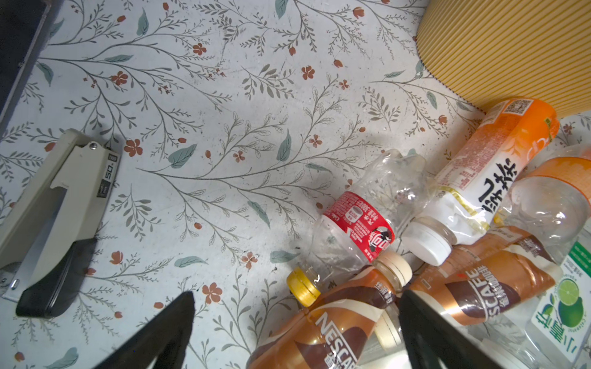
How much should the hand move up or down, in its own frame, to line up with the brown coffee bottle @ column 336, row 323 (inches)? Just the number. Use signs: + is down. 3.2
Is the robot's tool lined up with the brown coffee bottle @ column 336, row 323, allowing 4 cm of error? Nope.
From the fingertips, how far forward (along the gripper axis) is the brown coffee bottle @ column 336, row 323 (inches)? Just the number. 1.6
